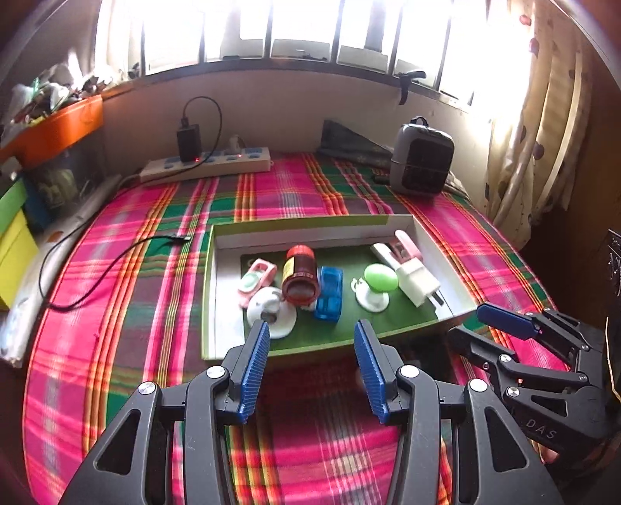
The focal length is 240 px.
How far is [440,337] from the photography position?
202mm

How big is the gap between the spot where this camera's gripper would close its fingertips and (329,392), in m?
0.07

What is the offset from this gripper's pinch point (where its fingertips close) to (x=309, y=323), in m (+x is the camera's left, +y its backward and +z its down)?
(0.000, -0.072, 0.016)

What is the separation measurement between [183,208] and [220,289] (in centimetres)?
17.6

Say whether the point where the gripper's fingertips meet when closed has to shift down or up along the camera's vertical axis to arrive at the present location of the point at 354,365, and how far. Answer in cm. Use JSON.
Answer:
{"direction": "down", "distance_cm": 4.8}

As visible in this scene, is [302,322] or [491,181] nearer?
[302,322]

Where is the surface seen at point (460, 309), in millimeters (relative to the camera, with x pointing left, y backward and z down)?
(-158, -212, 48)

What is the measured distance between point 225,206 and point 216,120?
0.26m

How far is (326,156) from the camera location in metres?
0.50

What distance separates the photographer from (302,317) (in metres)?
0.21

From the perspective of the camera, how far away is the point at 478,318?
0.537 ft

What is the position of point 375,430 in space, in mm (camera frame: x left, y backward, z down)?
(-49, -142, 124)

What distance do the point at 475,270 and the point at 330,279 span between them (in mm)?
224

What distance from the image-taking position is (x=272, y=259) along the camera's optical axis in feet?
0.83

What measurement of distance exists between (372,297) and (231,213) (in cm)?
21.2

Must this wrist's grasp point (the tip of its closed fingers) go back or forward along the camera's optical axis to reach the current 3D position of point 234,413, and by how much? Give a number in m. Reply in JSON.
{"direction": "back", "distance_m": 0.068}

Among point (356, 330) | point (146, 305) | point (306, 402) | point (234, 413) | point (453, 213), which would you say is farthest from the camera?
point (453, 213)

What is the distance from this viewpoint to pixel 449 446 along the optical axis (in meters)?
0.13

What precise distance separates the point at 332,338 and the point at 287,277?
6.4 cm

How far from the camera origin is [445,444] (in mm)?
128

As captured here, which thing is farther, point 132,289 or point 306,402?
point 132,289

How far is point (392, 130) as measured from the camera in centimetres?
49.1

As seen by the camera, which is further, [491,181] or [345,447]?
[491,181]

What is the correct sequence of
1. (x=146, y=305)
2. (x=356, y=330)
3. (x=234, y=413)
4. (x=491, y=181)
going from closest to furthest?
1. (x=234, y=413)
2. (x=356, y=330)
3. (x=146, y=305)
4. (x=491, y=181)

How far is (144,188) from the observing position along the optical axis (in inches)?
13.96

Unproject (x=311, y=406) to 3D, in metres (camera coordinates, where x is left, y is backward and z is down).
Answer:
(-0.001, -0.154, 0.105)

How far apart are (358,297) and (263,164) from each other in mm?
306
